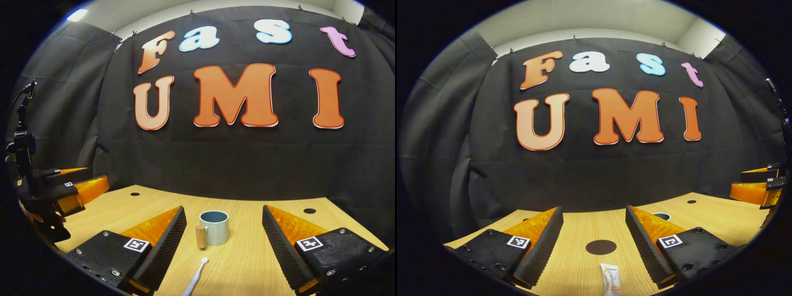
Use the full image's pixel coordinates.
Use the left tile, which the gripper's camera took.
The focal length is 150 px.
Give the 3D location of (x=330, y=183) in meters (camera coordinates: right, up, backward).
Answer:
(0.596, -0.200, -0.459)

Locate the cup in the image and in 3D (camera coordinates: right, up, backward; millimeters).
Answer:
(213,227), at (31, -213, -303)

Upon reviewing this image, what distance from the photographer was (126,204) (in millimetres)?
574

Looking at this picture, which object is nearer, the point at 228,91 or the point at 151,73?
the point at 228,91

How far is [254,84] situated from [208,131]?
30.6 centimetres

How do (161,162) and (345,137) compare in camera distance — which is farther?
(161,162)

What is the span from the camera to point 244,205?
0.58 m

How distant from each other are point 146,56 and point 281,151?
97.1cm

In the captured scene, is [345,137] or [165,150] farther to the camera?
[165,150]

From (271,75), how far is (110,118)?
88.9cm

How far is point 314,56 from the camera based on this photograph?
1.296ft

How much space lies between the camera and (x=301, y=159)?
0.51 m

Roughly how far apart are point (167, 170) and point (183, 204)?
231mm

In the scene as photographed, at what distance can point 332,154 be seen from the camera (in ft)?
1.45

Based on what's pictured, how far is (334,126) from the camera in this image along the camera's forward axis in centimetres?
41.8

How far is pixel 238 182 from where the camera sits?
633 millimetres

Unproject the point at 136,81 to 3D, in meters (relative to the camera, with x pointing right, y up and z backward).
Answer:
(-0.391, 0.445, -0.769)

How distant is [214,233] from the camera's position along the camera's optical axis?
30.4cm
